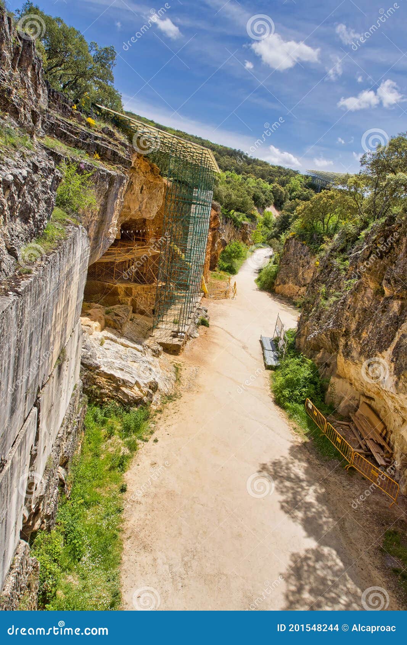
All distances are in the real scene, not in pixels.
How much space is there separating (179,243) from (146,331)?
224 inches

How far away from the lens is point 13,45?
4973mm

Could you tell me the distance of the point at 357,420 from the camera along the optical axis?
10.4m

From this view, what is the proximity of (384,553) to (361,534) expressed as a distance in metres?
0.53

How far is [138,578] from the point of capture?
19.6 feet

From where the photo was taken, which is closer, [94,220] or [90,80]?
[94,220]

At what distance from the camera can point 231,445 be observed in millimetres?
9938

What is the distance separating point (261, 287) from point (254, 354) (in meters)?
15.6

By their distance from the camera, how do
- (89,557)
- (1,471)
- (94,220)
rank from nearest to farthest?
(1,471), (89,557), (94,220)

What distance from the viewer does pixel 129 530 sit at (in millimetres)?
6883

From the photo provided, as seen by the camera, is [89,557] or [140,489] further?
[140,489]

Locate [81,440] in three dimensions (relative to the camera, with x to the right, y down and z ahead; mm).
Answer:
(-3228, 3122, 8500)

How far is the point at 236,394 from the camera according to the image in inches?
503

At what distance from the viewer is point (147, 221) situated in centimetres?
1805

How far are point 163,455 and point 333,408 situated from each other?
6.33 meters

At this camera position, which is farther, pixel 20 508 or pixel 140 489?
pixel 140 489

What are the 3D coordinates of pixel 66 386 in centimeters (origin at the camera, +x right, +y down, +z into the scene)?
(-300, 140, 705)

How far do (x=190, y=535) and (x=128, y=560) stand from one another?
1.35m

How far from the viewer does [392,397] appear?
27.3 ft

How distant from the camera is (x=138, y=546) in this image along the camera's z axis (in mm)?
6582

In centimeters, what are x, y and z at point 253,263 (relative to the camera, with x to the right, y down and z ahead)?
(615, -730, 3956)

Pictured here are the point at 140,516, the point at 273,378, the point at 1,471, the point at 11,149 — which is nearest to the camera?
the point at 1,471

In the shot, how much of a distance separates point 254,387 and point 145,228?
10.8 meters
